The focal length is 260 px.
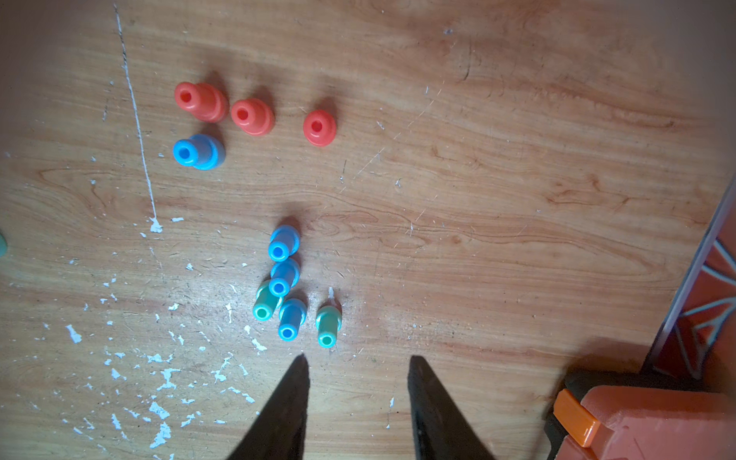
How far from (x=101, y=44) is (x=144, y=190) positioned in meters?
0.10

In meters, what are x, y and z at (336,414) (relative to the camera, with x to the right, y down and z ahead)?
(-0.036, 0.197, 0.303)

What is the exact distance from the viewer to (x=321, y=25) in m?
0.20

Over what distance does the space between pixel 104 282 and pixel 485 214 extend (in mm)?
366

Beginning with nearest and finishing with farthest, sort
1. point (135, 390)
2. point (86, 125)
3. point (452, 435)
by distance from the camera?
point (452, 435)
point (86, 125)
point (135, 390)

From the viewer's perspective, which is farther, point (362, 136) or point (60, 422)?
point (60, 422)

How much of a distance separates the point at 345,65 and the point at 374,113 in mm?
41

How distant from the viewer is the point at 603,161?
0.828ft

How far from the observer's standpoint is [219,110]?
197 mm

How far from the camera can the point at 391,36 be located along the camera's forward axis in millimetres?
207

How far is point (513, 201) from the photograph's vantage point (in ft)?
0.83

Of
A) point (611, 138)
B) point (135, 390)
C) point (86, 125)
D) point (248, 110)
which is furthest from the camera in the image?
point (135, 390)

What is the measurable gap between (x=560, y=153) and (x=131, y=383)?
0.48 metres

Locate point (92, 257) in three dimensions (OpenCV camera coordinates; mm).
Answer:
(-252, 23, 230)

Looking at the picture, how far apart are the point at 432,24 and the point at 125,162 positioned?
275mm

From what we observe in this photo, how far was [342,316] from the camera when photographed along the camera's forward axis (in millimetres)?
270

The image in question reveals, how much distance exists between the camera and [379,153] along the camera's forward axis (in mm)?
230

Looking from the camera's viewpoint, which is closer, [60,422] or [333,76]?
[333,76]

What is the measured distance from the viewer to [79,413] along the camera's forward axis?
27.2 centimetres

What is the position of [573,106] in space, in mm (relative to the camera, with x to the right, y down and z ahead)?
(183, -103, 236)

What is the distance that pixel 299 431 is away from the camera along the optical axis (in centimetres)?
8.2

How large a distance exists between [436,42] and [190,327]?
0.33 metres
